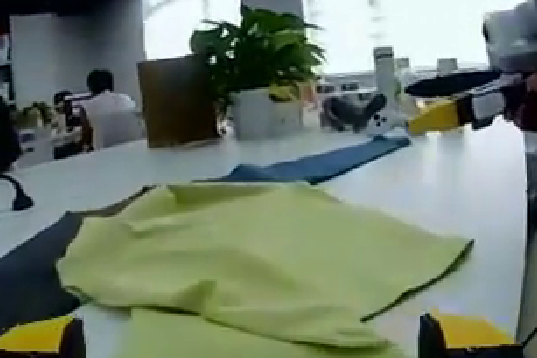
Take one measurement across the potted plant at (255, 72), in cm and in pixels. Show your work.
Physical size ≈ 31.6 cm
Edge pixels: (211, 90), (320, 47)
Size in the image = sqrt((320 - 211)^2 + (90 - 47)^2) = 117 px
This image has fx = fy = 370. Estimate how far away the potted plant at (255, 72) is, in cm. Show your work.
Depth = focal length * physical size / size in the image = 370 * 31.6 / 117 = 99.9 cm
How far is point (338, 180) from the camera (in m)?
0.465
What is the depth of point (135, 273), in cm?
24.0
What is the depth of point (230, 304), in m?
0.193
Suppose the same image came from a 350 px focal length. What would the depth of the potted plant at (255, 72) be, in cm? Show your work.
Depth = focal length * physical size / size in the image = 350 * 31.6 / 117 = 94.5 cm
